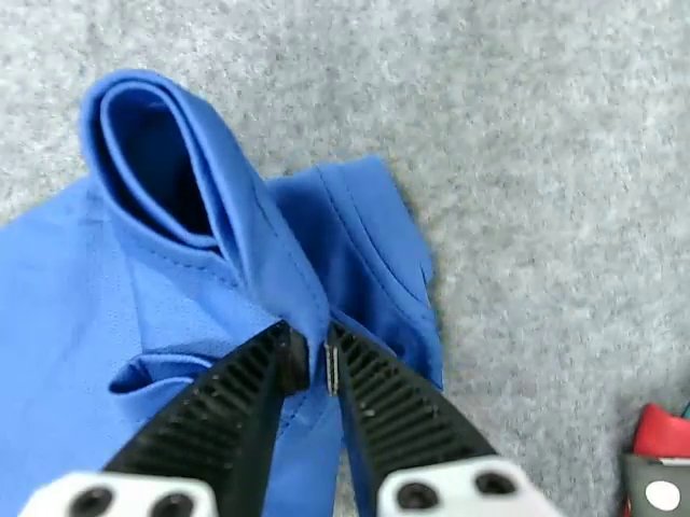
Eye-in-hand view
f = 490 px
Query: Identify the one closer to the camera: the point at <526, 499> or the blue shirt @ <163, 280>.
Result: point at <526, 499>
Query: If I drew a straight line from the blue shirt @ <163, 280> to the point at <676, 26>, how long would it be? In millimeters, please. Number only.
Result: 231
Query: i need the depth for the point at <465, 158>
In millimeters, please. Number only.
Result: 195
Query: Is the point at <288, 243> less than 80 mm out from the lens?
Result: no
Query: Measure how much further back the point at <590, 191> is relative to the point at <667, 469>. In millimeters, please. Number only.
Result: 28
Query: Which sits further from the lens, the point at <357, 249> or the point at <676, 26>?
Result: point at <676, 26>
